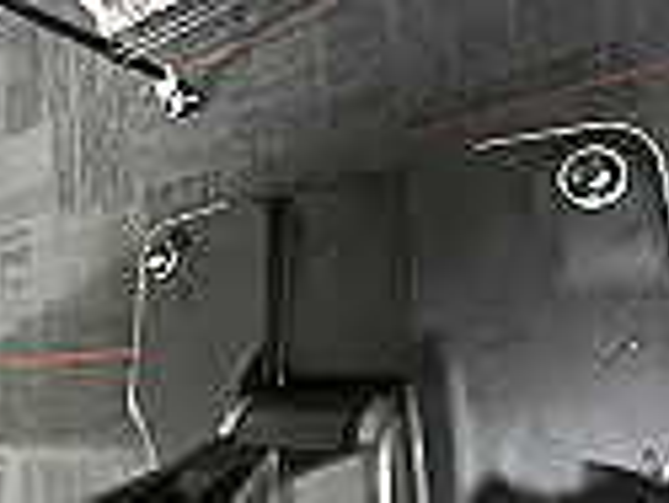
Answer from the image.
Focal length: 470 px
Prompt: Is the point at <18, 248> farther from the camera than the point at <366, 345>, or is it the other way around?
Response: The point at <18, 248> is farther.

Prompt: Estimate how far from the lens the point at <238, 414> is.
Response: Roughly 46.0 cm from the viewpoint.

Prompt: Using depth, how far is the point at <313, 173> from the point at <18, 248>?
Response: Straight line: 99.1 cm.

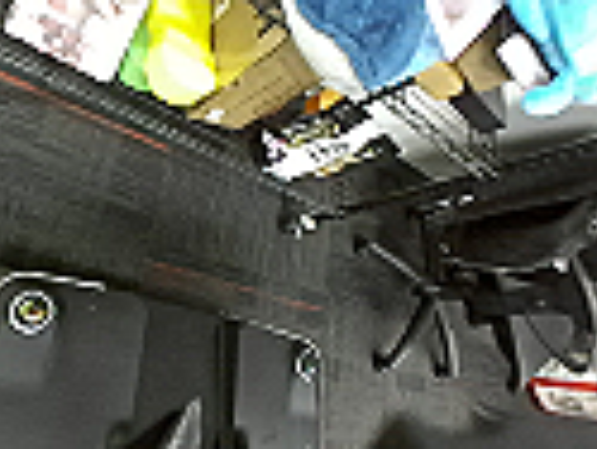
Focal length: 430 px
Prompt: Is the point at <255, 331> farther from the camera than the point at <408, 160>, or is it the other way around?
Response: The point at <408, 160> is farther.

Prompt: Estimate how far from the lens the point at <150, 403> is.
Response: Roughly 65.2 cm from the viewpoint.

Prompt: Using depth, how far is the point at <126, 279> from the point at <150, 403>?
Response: Straight line: 35.8 cm.

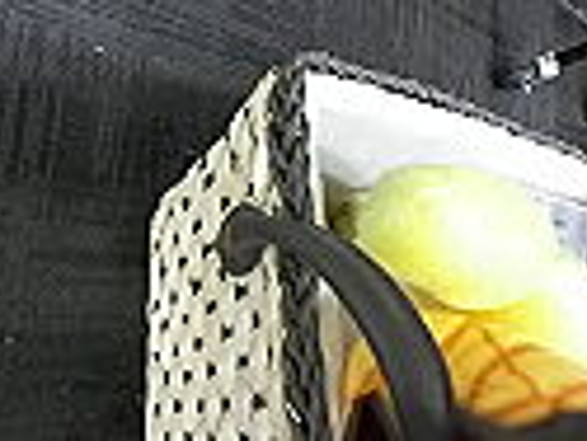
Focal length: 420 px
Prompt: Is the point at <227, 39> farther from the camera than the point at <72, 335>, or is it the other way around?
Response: The point at <227, 39> is farther.

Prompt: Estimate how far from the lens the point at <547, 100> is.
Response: Roughly 89.5 cm from the viewpoint.

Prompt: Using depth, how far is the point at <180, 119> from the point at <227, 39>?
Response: Straight line: 12.2 cm.

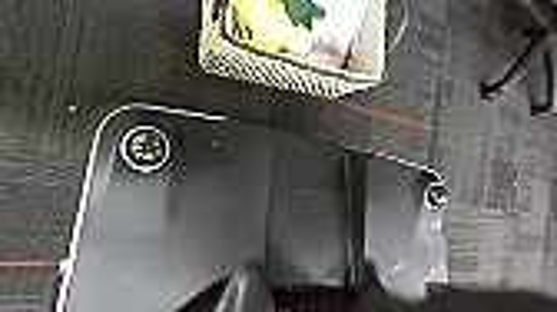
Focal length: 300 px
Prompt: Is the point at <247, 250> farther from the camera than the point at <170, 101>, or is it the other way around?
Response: The point at <170, 101> is farther.

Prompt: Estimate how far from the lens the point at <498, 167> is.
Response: Roughly 121.6 cm from the viewpoint.

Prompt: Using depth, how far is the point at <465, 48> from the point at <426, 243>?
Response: Straight line: 88.4 cm.

